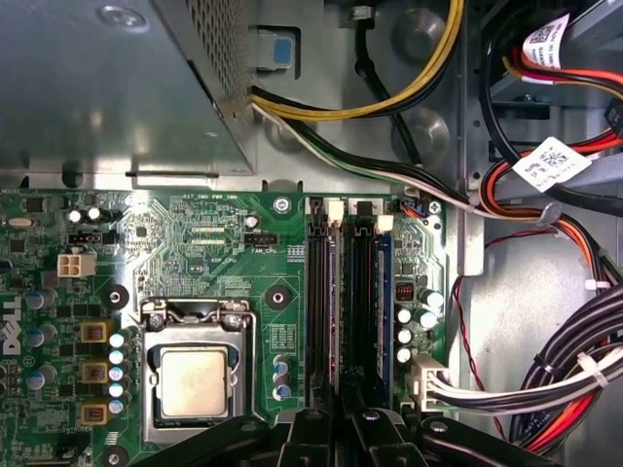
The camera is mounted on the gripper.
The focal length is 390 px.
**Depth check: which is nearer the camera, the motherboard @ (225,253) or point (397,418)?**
Point (397,418)

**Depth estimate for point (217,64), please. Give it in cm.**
8.9 centimetres

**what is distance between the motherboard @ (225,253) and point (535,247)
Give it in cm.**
16.2 centimetres

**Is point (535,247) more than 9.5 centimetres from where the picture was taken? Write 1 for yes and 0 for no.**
1

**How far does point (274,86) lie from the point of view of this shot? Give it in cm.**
19.2 centimetres

